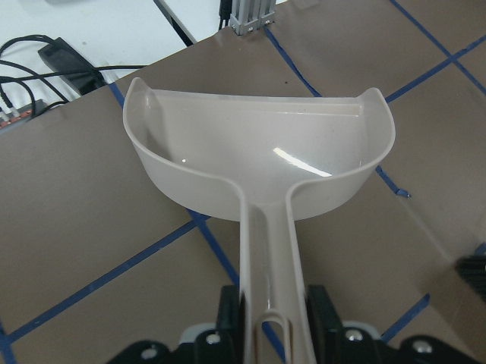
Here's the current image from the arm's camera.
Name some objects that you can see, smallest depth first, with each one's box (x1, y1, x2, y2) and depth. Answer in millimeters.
power strip: [0, 100, 46, 133]; 506 mm
metal bracket: [230, 0, 276, 35]; 527 mm
black power adapter: [38, 37, 107, 96]; 569 mm

